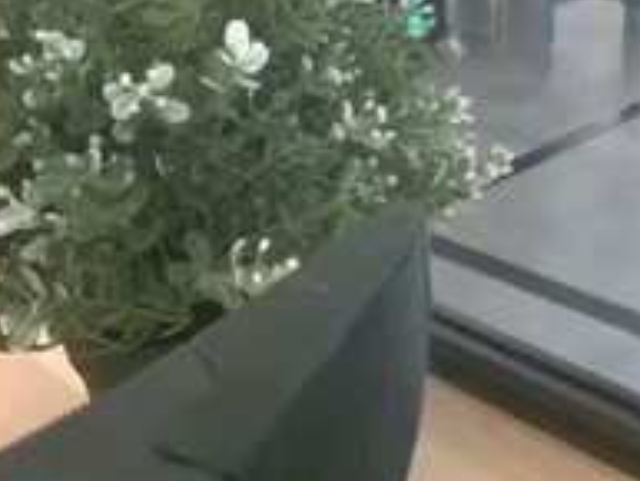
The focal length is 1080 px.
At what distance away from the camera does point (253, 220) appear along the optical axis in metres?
0.306

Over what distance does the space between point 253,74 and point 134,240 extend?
0.056 metres

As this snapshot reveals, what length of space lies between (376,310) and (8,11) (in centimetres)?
24.6

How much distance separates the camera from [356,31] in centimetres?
30.9

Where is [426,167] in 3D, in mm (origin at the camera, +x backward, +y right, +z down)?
(-319, 32, -22)

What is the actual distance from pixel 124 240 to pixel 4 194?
1.25 inches

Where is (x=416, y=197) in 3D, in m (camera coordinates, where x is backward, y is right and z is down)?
(-0.317, 0.029, -0.013)

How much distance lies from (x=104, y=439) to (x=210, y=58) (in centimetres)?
22.4

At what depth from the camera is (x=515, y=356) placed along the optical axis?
426 mm

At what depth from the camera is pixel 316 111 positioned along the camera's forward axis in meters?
0.309

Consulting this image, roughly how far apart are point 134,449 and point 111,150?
0.765 feet

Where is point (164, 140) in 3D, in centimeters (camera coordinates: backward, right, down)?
(-29.2, -3.9, -2.7)

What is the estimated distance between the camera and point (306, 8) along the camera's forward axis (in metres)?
0.300

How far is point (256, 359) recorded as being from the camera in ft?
0.256

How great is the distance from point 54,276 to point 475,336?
20.1 cm

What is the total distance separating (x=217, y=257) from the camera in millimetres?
305

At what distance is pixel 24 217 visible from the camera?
289 mm

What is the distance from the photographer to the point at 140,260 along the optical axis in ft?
1.006
